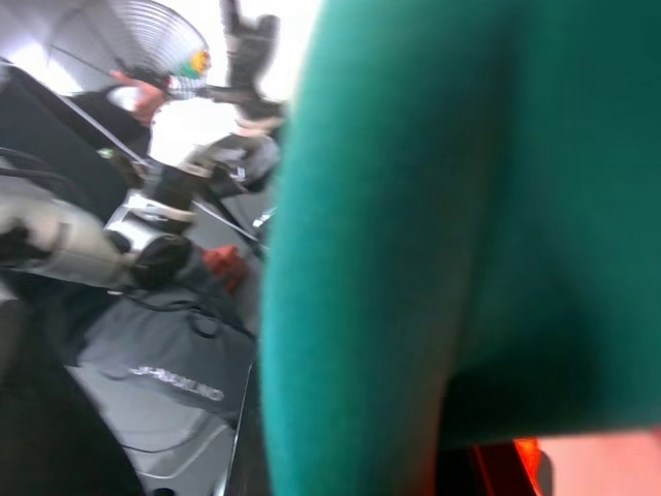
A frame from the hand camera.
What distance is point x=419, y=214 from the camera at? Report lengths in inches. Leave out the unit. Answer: 2.4
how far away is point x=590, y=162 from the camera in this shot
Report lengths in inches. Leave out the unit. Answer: 2.5
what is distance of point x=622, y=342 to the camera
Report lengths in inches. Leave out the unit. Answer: 2.7
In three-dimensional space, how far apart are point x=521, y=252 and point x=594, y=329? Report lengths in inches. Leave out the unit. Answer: 0.7
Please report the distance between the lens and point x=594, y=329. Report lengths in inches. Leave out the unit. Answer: 2.7
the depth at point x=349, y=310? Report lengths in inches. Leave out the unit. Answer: 2.4
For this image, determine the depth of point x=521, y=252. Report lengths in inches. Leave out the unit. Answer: 2.7
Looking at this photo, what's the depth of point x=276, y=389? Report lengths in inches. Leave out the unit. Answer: 2.6
